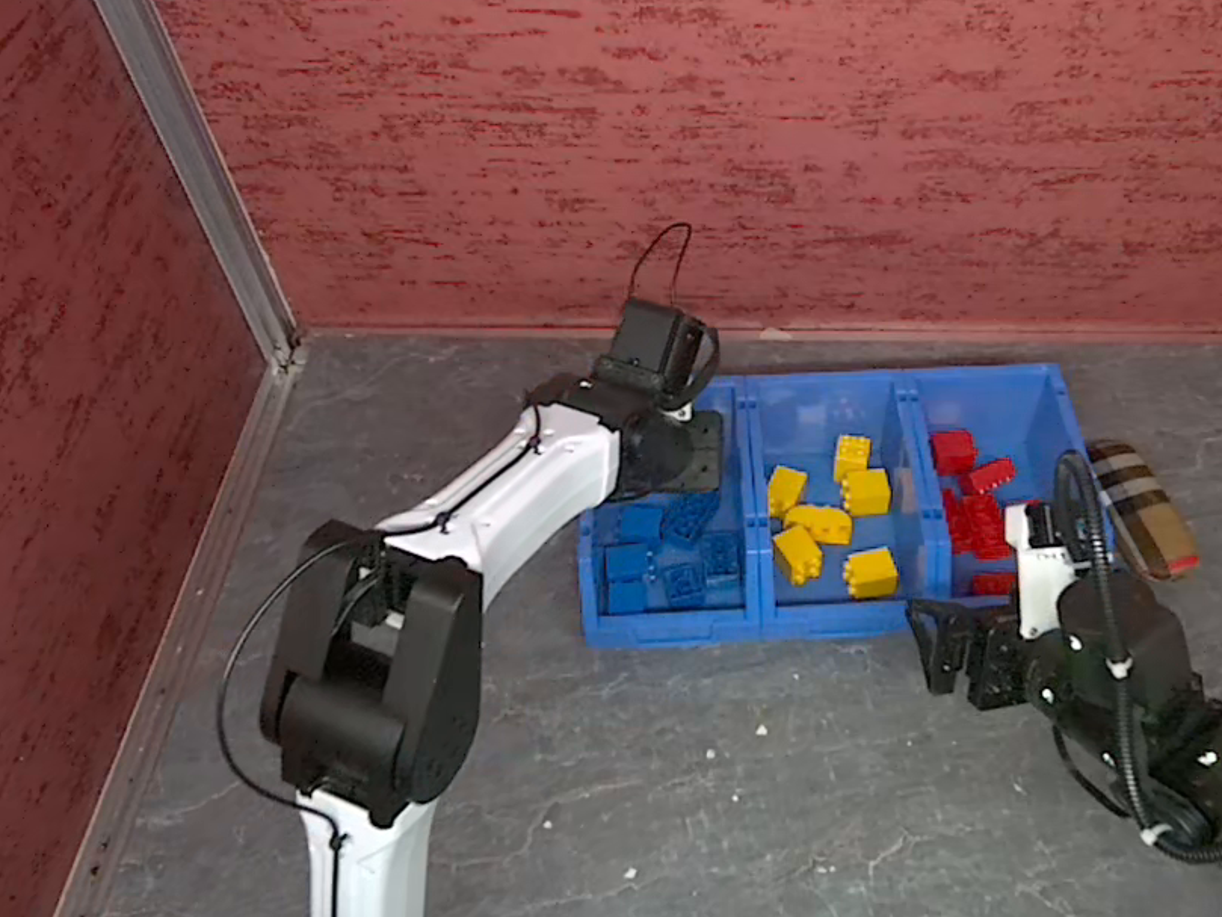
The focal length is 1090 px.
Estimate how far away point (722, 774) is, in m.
0.923
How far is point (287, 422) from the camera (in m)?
1.182
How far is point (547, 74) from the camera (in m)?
1.011
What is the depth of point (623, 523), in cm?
103.7
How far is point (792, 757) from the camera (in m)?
0.932
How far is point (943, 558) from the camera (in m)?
0.937
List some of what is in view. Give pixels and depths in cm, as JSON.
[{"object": "yellow lego brick centre pile", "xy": [864, 491], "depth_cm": 106.5}, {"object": "yellow lego brick", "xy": [873, 573], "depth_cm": 100.8}, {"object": "yellow lego brick", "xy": [825, 524], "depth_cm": 105.2}]
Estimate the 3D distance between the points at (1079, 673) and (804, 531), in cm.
42.5
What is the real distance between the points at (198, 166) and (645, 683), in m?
0.667
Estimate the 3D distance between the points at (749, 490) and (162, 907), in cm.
57.2
